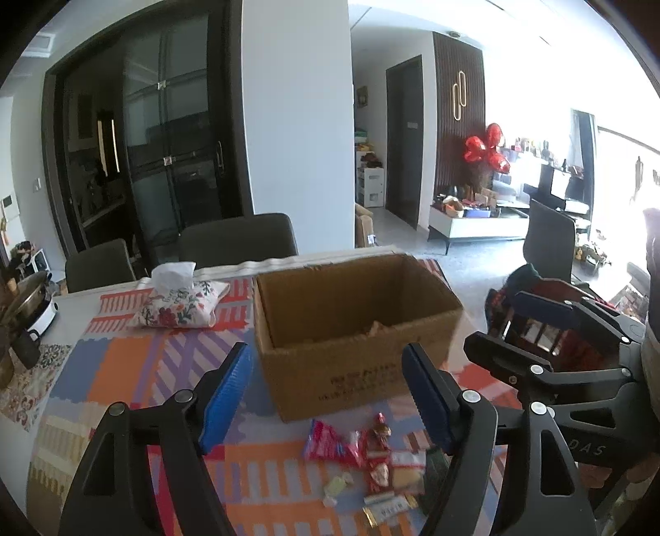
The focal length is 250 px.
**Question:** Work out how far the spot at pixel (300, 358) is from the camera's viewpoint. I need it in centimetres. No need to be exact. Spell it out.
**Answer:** twenty-three centimetres

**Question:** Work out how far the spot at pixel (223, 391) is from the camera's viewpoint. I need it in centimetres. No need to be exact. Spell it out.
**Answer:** eight centimetres

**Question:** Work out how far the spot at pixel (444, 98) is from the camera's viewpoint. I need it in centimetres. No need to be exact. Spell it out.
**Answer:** one hundred seventy-eight centimetres

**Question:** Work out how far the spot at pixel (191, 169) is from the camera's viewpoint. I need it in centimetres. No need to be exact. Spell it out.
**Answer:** one hundred twenty-four centimetres

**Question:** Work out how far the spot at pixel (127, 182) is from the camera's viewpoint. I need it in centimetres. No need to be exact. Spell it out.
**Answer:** one hundred fourteen centimetres

